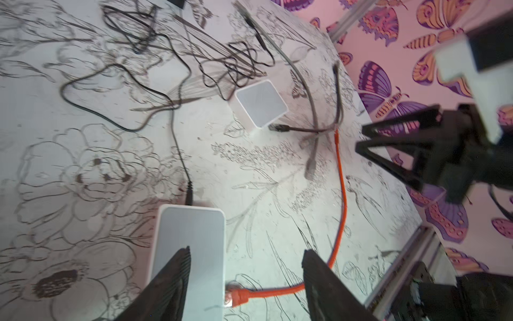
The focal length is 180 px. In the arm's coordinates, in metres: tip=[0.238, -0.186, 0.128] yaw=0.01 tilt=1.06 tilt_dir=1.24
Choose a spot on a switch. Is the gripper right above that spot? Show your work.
Switch: at (191, 227)
Where the gripper would land: (184, 261)
Gap right in the picture ≈ -0.004 m
Gap up in the picture ≈ 0.028 m
Picture right, in the arm's axes = (cos(yaw), sin(yaw)) = (cos(0.01), sin(0.01)) = (1.000, 0.010)
Picture up, in the arm's axes = (-sin(yaw), cos(yaw)) = (-0.010, 1.000)
Move = gap right × picture right + gap up × picture up = -0.004 × (1.000, 0.010) + 0.028 × (-0.010, 1.000) = (-0.004, 0.028) m
Target = tip + move = (0.238, -0.186) + (-0.004, 0.028) = (0.234, -0.158) m
Distance to move = √((-0.004)² + 0.028²) = 0.028 m
Lined up (within 0.02 m)? 0.028 ≥ 0.02, so no
